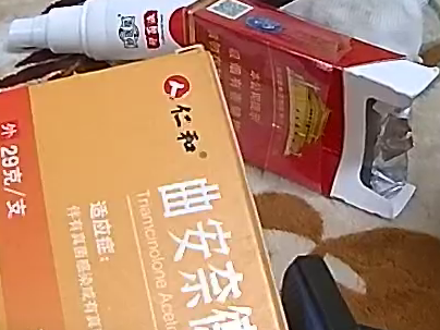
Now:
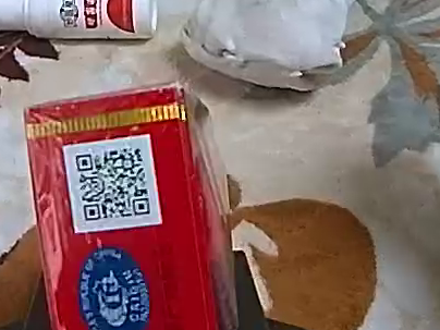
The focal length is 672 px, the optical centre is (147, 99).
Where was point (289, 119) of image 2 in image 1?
hidden
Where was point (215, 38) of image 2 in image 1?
hidden
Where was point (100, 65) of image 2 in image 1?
hidden
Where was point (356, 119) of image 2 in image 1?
out of view
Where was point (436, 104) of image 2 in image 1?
out of view
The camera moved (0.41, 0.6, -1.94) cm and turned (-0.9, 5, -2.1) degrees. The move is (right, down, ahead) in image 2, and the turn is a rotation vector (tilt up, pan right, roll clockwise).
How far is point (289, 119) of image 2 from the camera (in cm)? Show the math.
In image 1: hidden, so can't triangulate
Depth by eye ≈ 27.0 cm
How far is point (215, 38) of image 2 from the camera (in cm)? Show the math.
In image 1: hidden, so can't triangulate
Depth by eye ≈ 27.3 cm
